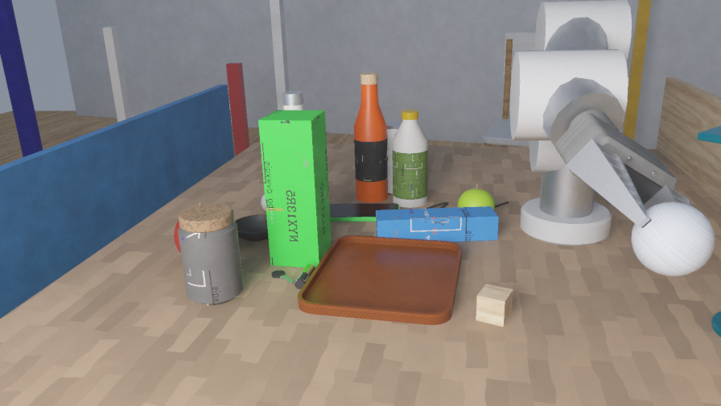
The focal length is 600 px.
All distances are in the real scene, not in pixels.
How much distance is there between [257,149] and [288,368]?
96.1cm

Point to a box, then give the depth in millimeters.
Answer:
(296, 186), 813 millimeters

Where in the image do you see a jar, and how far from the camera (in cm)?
(210, 254), 72.7 cm

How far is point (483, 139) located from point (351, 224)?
5.240 feet

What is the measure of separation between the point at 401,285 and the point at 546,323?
7.42 inches

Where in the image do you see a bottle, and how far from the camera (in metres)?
[409, 162], 1.048 metres

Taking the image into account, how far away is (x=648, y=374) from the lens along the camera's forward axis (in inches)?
23.53

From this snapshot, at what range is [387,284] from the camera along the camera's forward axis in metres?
0.789

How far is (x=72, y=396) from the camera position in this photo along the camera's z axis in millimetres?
590

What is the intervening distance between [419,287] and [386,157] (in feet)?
1.230

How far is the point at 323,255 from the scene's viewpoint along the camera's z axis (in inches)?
34.24

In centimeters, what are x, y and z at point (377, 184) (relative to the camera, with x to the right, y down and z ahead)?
(3.2, -3.5, 109.7)

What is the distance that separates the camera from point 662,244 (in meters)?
0.476

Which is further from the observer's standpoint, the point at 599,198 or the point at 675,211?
the point at 599,198

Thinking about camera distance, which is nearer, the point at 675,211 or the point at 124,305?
the point at 675,211

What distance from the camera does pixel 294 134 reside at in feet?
2.588

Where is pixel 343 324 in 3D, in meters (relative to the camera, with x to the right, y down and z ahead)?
(-0.020, 0.142, 0.704)

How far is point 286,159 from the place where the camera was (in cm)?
80.2

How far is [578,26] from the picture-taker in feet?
2.590

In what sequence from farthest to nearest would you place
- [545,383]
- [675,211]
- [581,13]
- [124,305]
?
1. [581,13]
2. [124,305]
3. [545,383]
4. [675,211]
